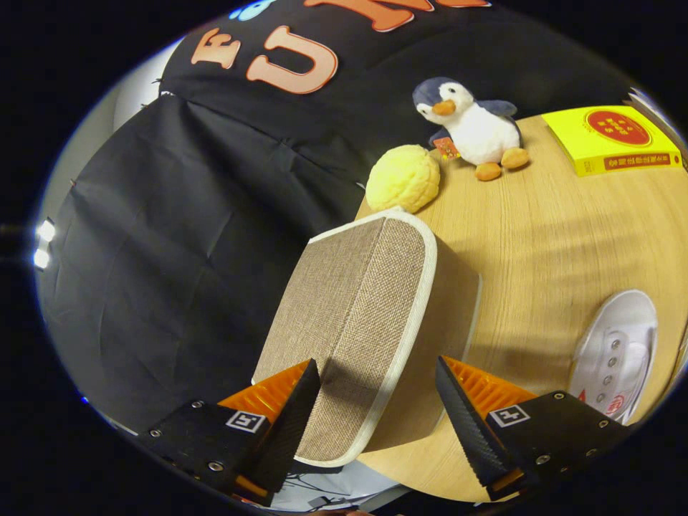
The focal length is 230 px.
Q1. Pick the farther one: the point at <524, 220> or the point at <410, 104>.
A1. The point at <410, 104>.

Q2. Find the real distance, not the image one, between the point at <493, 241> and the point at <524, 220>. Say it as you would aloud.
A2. Fifty-nine millimetres.

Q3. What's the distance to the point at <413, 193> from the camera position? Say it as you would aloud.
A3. Three hundred ninety-three millimetres.

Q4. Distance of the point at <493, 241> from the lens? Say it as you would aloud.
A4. Two hundred eighty-four millimetres.

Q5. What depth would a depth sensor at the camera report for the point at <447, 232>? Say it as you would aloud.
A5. Three hundred sixty-five millimetres.

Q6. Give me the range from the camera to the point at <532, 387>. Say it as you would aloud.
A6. One hundred fifty millimetres.

